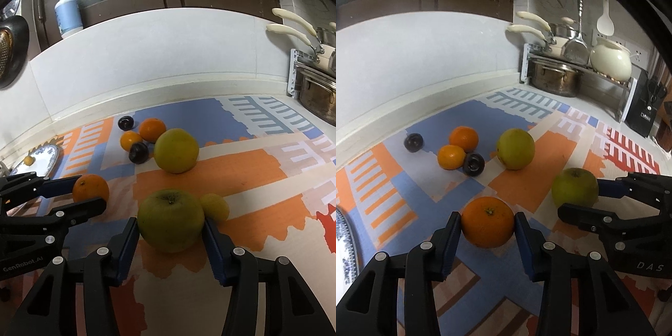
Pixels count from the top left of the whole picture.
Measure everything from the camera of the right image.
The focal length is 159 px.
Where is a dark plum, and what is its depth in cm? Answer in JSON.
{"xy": [474, 163], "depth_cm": 17.9}
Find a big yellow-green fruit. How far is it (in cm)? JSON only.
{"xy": [515, 149], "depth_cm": 17.4}
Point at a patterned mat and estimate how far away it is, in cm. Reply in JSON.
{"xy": [391, 186], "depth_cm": 17.7}
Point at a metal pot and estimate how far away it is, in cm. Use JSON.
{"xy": [556, 77], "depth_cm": 41.4}
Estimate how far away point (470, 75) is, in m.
0.367
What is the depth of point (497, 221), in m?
0.108
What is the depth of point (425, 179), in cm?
18.7
